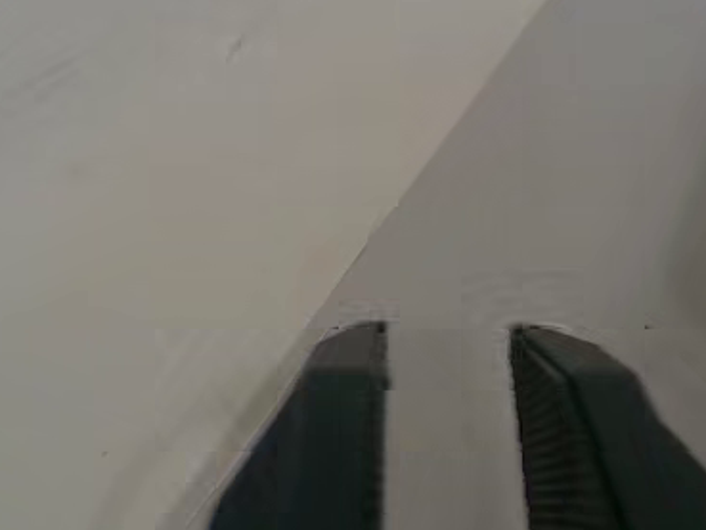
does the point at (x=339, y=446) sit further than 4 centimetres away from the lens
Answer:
yes
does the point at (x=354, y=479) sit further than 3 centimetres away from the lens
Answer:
yes
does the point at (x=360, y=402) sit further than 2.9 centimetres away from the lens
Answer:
yes
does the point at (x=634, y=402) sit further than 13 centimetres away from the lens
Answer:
no
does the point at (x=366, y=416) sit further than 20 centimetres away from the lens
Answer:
no
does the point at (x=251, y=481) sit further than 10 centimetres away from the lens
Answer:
no
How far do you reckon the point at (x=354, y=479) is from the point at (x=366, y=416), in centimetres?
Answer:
0.7
